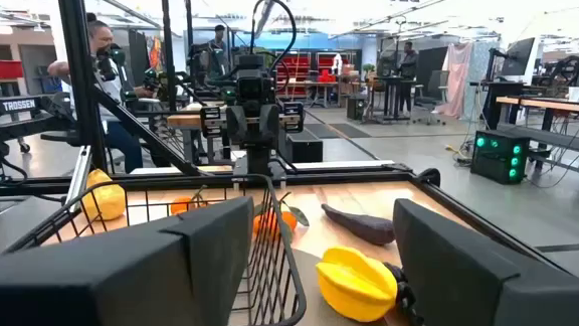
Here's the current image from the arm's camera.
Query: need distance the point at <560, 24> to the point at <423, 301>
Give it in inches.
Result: Best guess: 228.4 inches.
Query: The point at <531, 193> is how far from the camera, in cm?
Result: Close to 310.9 centimetres.
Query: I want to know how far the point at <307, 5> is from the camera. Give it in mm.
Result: The depth is 5365 millimetres.
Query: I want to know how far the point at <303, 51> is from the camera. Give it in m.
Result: Roughly 5.527 metres.
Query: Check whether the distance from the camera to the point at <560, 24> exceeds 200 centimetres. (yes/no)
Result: Yes
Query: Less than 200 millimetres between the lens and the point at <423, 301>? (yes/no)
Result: Yes
